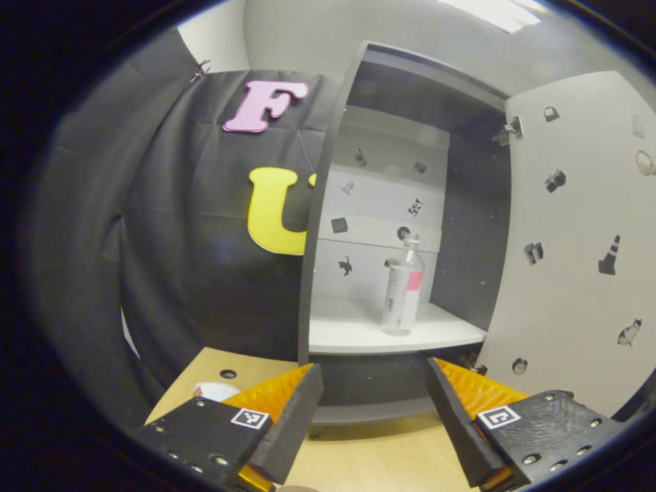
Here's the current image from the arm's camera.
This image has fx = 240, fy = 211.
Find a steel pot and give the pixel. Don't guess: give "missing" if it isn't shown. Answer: missing
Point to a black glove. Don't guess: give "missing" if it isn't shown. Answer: missing
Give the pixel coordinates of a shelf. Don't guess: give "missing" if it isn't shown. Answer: (x=353, y=337)
